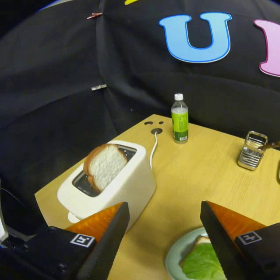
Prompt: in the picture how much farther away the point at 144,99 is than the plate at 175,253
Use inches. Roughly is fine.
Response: 26

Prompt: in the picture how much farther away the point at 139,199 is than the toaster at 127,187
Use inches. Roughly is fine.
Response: 2

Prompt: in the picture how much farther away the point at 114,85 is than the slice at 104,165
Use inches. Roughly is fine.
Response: 25

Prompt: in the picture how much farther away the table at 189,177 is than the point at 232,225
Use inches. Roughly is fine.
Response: 13

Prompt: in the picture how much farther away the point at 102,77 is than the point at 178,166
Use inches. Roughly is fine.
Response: 17

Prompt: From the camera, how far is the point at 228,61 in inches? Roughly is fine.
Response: 16

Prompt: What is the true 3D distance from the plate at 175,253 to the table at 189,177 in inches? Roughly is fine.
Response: 10

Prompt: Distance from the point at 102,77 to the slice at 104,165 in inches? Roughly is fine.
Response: 34

